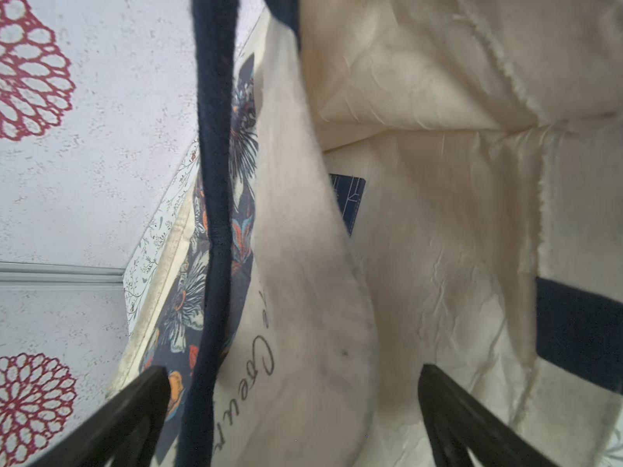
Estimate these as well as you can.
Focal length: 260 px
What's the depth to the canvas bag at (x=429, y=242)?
0.193 m.
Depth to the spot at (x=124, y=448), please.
0.072 m.
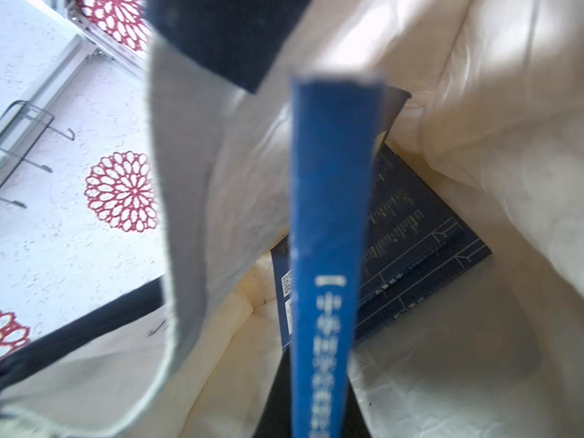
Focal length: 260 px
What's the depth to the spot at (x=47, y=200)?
0.511 m.
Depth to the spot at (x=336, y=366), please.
0.061 m.
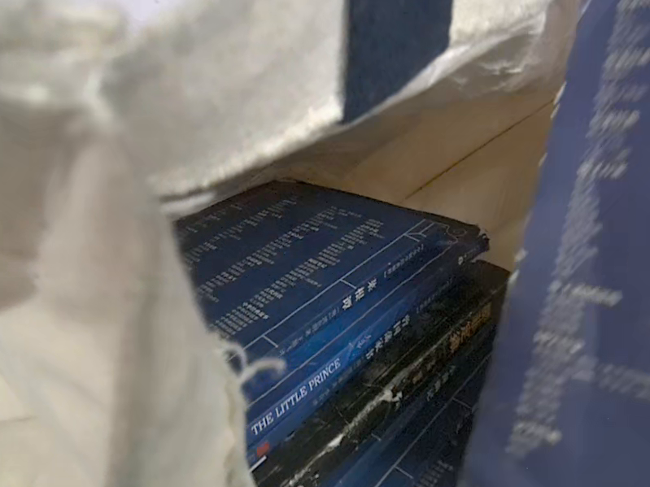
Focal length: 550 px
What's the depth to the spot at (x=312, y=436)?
0.217 m.
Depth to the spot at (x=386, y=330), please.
0.249 m.
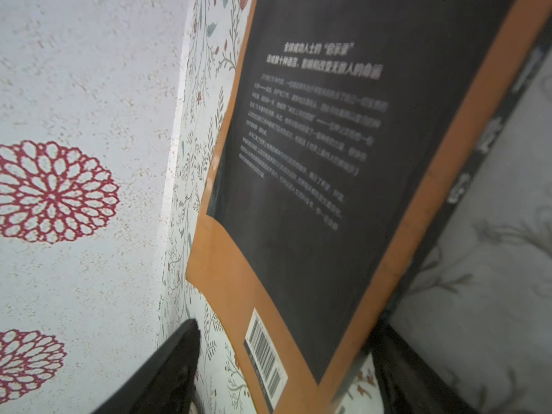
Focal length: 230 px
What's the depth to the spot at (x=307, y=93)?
0.100 m.
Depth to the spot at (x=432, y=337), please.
0.081 m.
